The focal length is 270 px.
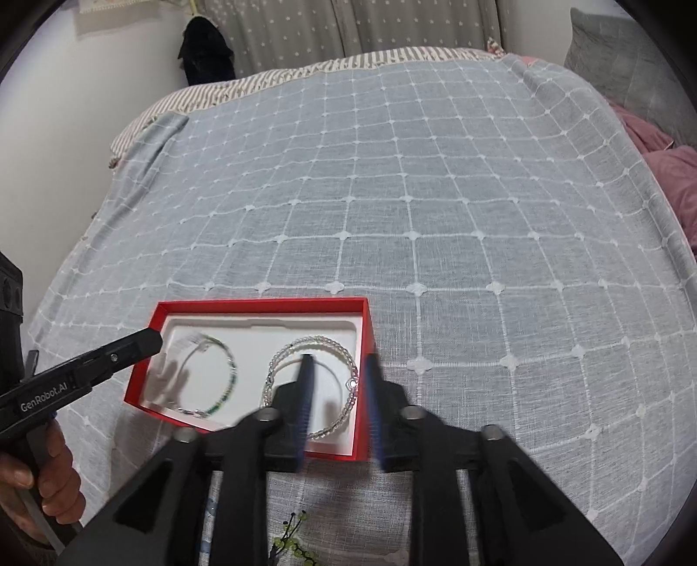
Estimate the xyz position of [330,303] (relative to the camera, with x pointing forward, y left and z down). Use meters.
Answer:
(0.167, 0.006, 0.006)

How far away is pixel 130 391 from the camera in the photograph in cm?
15.2

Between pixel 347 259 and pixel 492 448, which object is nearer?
pixel 492 448

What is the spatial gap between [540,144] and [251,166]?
0.570 m

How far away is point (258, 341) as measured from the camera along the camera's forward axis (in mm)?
178

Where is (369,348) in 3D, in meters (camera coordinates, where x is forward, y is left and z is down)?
(0.161, -0.017, 0.033)

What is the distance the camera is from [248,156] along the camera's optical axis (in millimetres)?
528

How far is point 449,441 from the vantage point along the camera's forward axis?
0.063 meters

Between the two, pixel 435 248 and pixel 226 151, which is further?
pixel 226 151

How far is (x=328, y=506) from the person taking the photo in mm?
134

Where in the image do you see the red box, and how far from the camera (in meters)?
[257, 306], 0.179 meters

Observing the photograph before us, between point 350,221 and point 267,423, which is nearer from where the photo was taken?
point 267,423

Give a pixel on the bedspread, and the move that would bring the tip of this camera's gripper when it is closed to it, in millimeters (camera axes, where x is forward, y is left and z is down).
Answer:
(436, 196), offset (179, -119, -161)

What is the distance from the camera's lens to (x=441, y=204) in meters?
0.296

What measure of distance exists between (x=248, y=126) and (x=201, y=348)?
67.8 centimetres

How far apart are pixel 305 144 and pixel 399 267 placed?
15.52 inches

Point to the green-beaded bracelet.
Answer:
(231,379)

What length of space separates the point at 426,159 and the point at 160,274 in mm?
440

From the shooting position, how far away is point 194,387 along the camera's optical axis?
0.540 feet

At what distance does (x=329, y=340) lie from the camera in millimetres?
162
